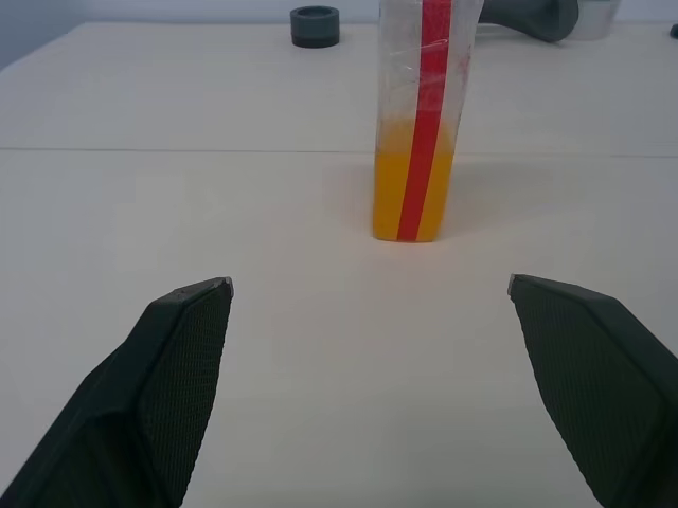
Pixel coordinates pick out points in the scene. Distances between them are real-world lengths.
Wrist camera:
Measure how far the spot at pixel (377, 188) and the spot at pixel (424, 147) are from each other. No need to be exact.
35 millimeters
which one is more distant the spot at pixel (120, 360) or the spot at pixel (424, 147)
the spot at pixel (424, 147)
Find the depth of the spot at pixel (435, 114). No need to be exact.
199 millimeters
What's the z-distance of the spot at pixel (644, 363) from the camera? No need to be exact.
62 millimeters
Do you think the spot at pixel (413, 287) or the spot at pixel (643, 406) is closer to the camera?
the spot at pixel (643, 406)
Camera distance of the spot at pixel (377, 188)? No need to be exact.
232 millimeters
From the spot at pixel (435, 114), how far is the spot at pixel (413, 287)? No need to be exact.
92 millimeters
